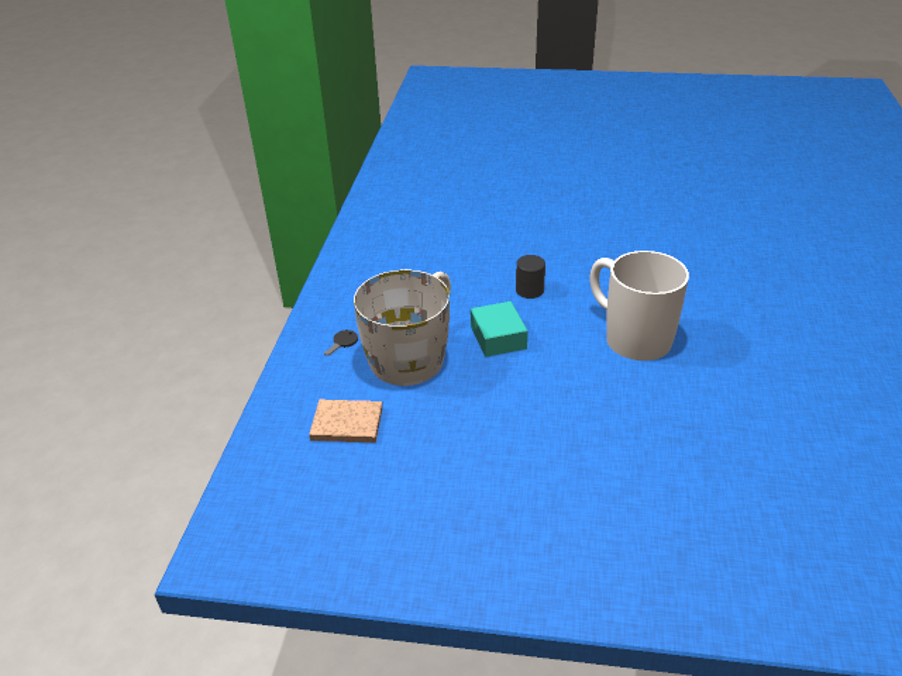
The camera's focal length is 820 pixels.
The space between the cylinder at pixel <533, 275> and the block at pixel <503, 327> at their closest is 0.043 m.
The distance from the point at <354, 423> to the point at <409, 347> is 0.090 m.
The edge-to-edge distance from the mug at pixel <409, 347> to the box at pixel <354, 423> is 0.032 m.
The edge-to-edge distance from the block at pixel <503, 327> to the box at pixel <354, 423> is 0.127 m.
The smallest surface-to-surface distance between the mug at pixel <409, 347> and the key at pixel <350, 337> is 0.025 m.
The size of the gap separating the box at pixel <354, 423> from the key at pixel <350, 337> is 0.077 m.
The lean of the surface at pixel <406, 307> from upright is 6 degrees.
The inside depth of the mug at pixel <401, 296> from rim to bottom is 0.081 m.
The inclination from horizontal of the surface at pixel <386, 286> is 88 degrees.
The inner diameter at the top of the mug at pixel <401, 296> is 0.093 m.
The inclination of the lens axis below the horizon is 39 degrees.
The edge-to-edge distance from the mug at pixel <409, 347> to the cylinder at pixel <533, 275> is 0.090 m.
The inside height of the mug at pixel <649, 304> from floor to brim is 0.086 m.
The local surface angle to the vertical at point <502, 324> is 90 degrees.
